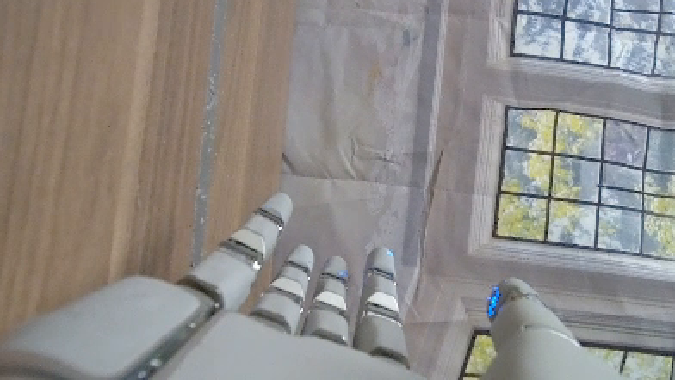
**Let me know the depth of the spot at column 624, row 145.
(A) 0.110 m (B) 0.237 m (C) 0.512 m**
(C)

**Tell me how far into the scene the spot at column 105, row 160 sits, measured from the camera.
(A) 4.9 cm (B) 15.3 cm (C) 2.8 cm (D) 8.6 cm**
(B)

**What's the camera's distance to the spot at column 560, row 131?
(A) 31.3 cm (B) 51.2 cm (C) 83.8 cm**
(B)

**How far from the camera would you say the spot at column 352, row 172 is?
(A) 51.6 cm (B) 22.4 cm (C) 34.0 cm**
(A)

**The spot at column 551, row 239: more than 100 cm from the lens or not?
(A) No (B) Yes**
(A)

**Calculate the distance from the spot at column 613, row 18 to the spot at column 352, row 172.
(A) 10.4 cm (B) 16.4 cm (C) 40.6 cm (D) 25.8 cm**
(C)

